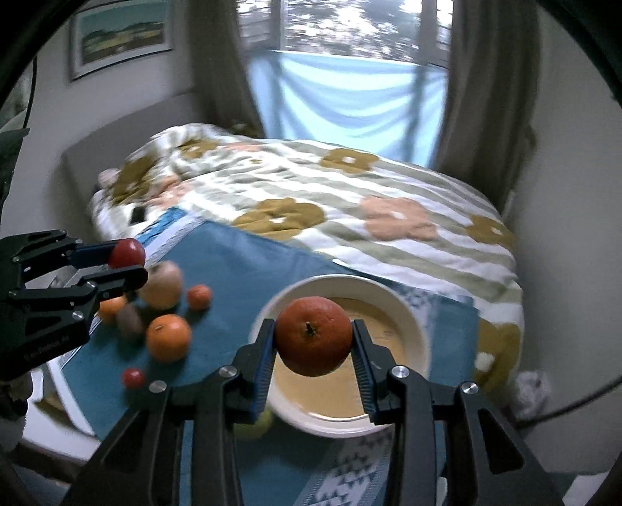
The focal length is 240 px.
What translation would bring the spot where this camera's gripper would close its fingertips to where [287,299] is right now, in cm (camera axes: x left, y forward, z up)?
(3.1, 16.3, -0.5)

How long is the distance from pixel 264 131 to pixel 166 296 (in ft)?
5.474

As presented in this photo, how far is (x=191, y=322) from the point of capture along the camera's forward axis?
0.294 meters

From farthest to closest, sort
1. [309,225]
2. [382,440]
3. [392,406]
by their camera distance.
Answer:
1. [309,225]
2. [382,440]
3. [392,406]

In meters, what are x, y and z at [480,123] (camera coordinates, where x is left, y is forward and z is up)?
(-0.874, 0.835, 0.733)

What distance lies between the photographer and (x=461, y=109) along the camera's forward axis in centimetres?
83.4

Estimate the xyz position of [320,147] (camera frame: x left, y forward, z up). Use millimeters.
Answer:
(-48, 1174, 634)

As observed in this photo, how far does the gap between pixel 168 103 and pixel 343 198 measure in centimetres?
139.5

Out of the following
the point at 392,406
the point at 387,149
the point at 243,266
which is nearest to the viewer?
the point at 392,406

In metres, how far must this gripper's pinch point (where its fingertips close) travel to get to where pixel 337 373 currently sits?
0.150

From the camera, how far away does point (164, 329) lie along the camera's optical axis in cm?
23.3

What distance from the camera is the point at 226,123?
1522 millimetres

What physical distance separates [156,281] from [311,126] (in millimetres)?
1524

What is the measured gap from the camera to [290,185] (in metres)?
0.927

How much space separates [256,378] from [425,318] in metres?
0.290

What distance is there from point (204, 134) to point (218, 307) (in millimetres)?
1433

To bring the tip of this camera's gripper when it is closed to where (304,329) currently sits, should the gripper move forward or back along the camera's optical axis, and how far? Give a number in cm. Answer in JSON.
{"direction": "back", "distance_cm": 2.8}

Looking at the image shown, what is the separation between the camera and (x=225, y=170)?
3.385ft

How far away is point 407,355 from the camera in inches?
10.12

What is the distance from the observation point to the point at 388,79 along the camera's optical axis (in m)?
1.035

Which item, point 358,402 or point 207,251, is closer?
point 358,402

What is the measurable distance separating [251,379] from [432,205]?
0.945 metres

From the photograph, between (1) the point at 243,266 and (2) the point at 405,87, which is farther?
(2) the point at 405,87

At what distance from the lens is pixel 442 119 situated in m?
0.993

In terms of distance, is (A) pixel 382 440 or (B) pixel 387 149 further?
(B) pixel 387 149

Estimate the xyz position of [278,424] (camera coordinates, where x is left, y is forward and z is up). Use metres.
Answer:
(0.035, 0.211, -0.168)

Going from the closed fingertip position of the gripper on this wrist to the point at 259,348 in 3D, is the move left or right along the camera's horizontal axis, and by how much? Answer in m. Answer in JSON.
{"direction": "left", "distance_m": 0.022}
